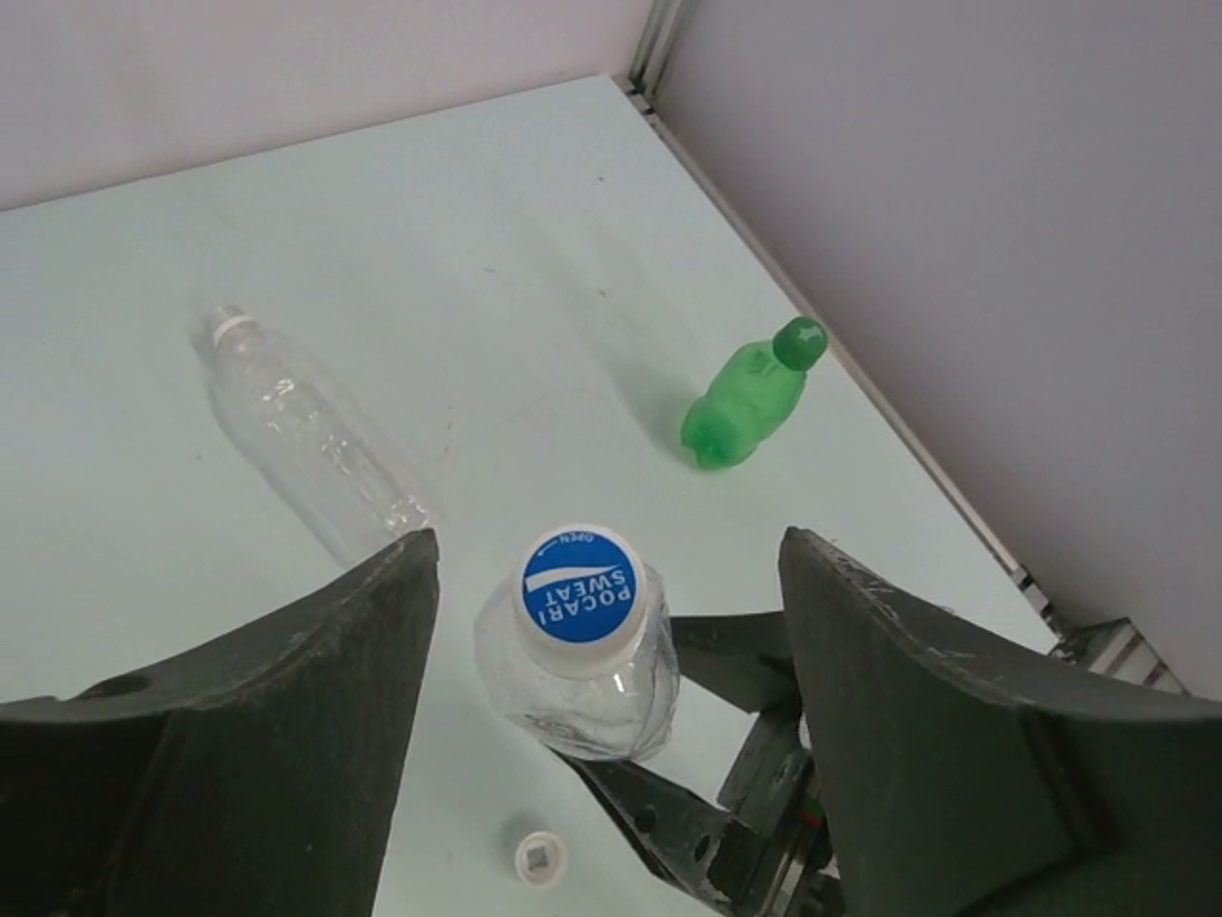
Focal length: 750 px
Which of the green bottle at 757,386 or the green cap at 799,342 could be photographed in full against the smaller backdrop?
the green cap

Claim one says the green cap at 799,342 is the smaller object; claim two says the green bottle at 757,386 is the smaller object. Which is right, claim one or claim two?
claim one

